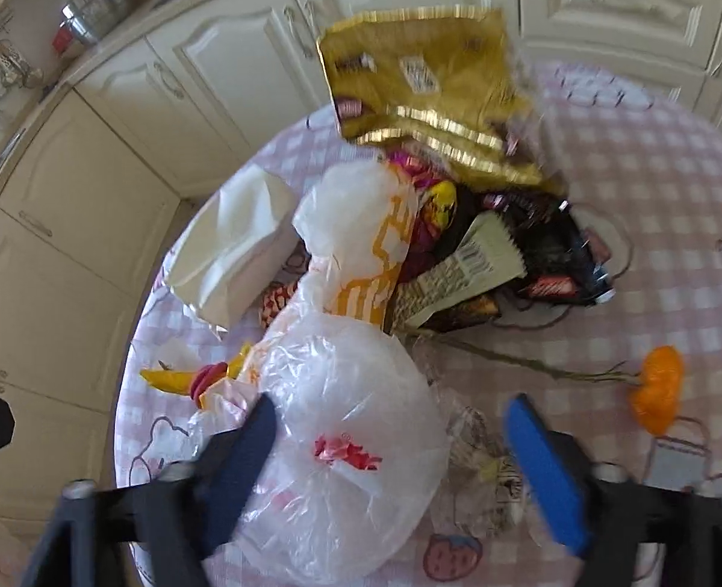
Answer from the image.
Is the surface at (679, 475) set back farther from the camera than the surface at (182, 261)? no
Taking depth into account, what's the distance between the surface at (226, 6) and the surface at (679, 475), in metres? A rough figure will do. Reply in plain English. The surface at (226, 6) and the surface at (679, 475) are 0.92 m apart.
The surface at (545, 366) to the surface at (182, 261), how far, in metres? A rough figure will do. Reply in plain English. Measured point to point, the surface at (545, 366) and the surface at (182, 261) are 0.19 m apart.
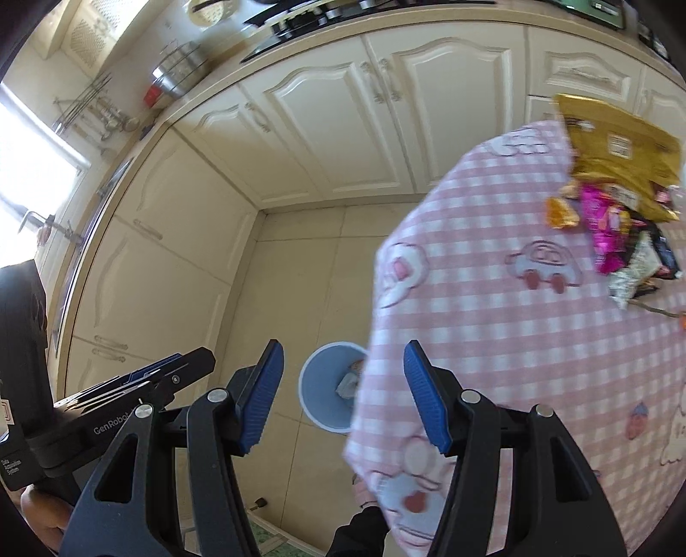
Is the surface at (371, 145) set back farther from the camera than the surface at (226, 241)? no
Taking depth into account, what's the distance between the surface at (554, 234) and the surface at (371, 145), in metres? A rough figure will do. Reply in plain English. The surface at (554, 234) and the surface at (371, 145) are 0.76 m apart.
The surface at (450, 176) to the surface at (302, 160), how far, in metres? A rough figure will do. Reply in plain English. Measured point to point, the surface at (450, 176) and the surface at (302, 160) are 0.82 m apart.
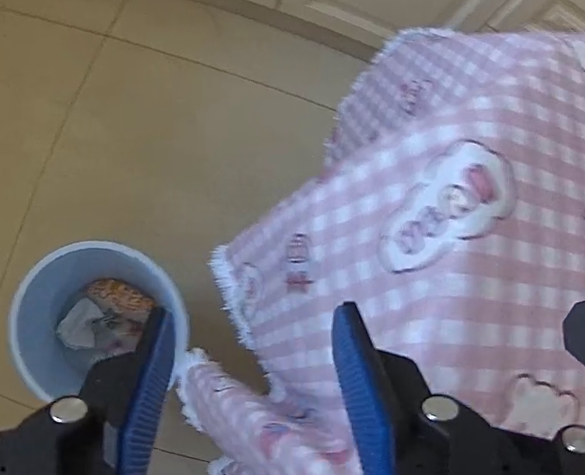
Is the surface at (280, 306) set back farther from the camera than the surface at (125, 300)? no
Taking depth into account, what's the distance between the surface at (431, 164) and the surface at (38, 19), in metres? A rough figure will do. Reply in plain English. The surface at (431, 164) and the surface at (38, 19) are 1.01 m apart.
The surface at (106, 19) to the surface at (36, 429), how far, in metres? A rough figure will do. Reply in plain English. Measured point to point, the surface at (106, 19) and the surface at (36, 429) are 1.09 m apart.
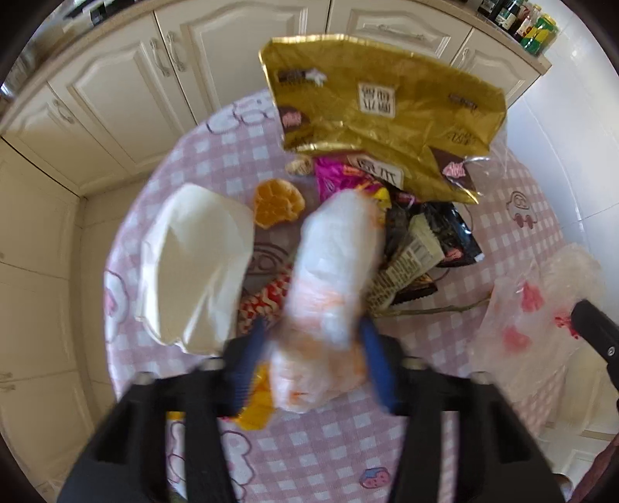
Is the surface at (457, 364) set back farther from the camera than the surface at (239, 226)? yes
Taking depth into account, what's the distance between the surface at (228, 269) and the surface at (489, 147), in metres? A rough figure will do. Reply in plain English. The surface at (228, 269) and the surface at (489, 147) are 0.15 m apart.
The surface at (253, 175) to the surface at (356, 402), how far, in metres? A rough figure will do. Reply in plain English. Measured point to point, the surface at (253, 175) and the surface at (356, 402) are 0.19 m apart.
